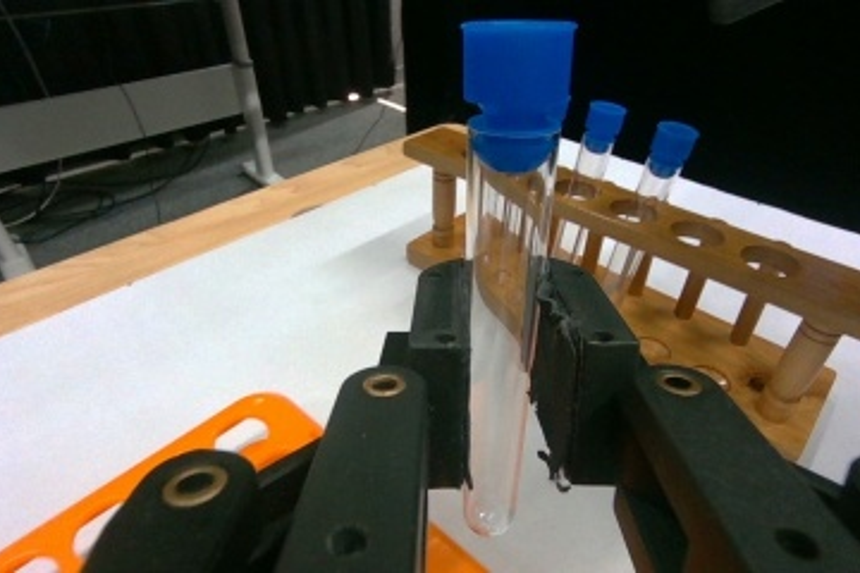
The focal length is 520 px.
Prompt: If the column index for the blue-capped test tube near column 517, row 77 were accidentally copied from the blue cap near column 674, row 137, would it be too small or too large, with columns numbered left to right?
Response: Too large.

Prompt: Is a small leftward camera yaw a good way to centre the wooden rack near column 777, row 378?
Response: No.

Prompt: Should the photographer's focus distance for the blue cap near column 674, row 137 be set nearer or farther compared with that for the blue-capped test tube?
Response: Farther.

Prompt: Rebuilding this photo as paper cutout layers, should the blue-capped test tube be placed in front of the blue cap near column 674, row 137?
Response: Yes.

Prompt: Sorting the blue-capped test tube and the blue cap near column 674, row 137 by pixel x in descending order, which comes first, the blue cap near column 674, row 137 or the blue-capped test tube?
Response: The blue cap.

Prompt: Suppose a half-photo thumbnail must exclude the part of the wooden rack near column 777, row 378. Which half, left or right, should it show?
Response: Left.

